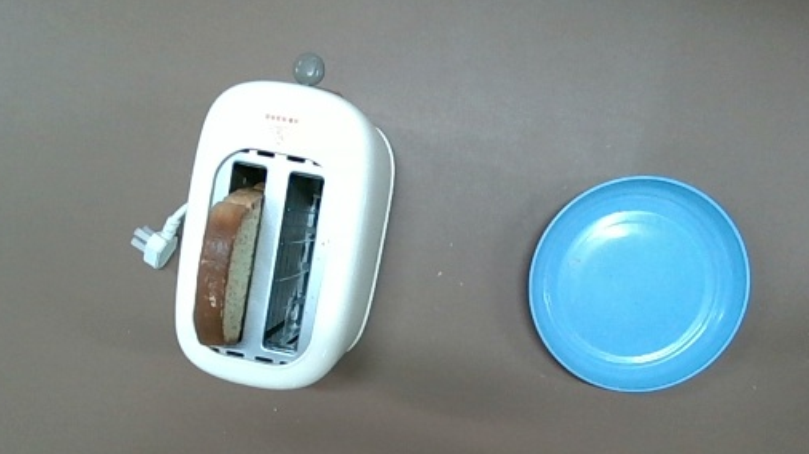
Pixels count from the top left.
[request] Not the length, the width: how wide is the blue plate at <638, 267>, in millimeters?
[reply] Maybe 197 millimeters.
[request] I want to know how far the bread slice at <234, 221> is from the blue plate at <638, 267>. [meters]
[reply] 0.376 meters or so.
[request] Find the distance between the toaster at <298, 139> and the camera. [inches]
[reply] Approximately 16.9 inches.
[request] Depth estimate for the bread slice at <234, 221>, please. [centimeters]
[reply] Around 39.2 centimeters.
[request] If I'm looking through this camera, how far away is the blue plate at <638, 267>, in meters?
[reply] About 0.574 meters from the camera.
